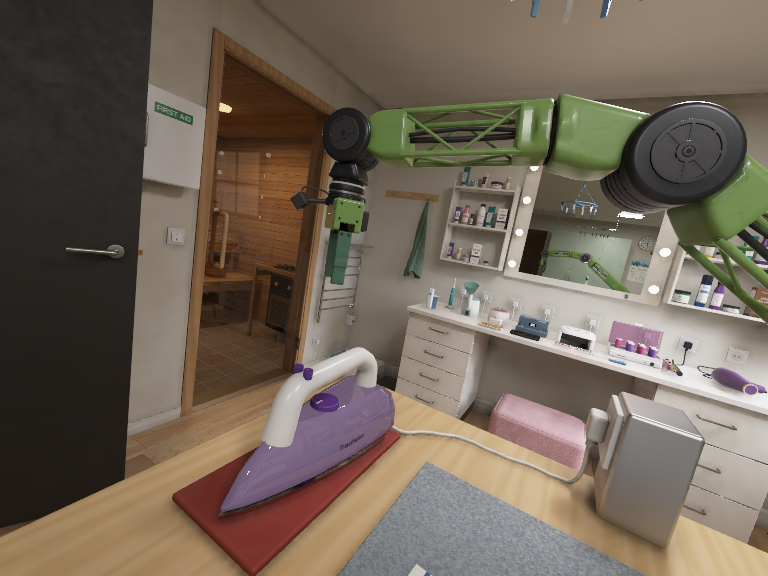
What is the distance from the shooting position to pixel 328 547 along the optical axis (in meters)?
0.351

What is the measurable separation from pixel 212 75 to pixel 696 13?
2.174m

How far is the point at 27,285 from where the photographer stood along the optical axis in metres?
1.059

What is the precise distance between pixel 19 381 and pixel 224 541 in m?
1.304

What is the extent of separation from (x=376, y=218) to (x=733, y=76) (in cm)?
235.7

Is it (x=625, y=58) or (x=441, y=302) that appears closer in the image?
(x=625, y=58)

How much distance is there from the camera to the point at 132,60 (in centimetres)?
108.2

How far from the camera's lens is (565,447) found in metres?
1.764

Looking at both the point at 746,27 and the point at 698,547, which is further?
the point at 746,27

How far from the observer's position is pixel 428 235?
2.813 metres

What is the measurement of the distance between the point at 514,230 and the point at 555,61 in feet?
3.381

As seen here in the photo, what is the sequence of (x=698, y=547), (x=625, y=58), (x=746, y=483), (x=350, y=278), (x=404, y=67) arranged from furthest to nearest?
1. (x=350, y=278)
2. (x=404, y=67)
3. (x=625, y=58)
4. (x=746, y=483)
5. (x=698, y=547)

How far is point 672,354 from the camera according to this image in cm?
204.4

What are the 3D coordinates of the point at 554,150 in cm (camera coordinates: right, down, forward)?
(23.6, -19.1, 45.9)

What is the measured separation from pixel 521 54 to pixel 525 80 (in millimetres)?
289

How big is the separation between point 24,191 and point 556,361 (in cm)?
281.9

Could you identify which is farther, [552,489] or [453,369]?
[453,369]

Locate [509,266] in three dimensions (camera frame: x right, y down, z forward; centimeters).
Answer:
(93.8, -16.1, 247.5)

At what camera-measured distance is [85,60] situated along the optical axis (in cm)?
102.2

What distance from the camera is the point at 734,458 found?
1.547m

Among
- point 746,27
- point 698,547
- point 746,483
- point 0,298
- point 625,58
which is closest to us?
point 698,547

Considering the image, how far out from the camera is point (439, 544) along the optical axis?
1.209 feet

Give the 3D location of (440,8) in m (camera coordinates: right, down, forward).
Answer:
(0.272, -1.348, 1.596)
